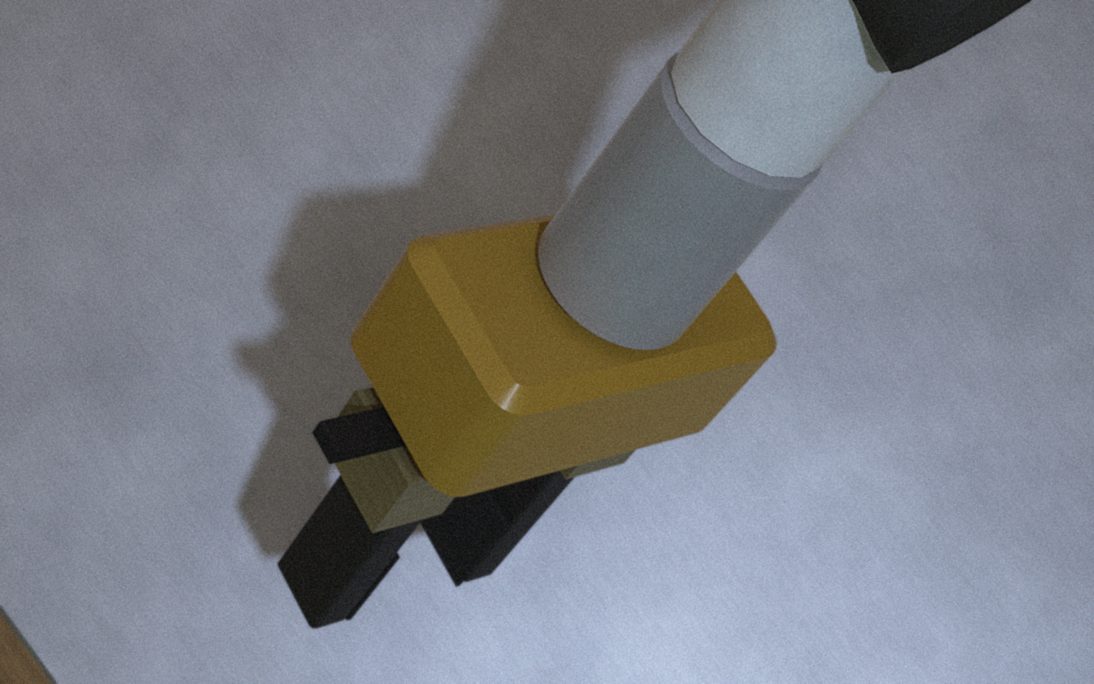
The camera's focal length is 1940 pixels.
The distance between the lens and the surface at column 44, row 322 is 27.4 inches.
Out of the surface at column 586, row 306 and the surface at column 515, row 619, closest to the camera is the surface at column 586, row 306.
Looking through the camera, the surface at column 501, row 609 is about 27.2 inches away.
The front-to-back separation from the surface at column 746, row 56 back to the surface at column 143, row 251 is 11.2 inches.
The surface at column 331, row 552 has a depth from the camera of 21.3 inches.
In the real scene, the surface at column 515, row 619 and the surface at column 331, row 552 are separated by 6.4 inches, point to point.
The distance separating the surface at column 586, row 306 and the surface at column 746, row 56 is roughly 3.2 inches.
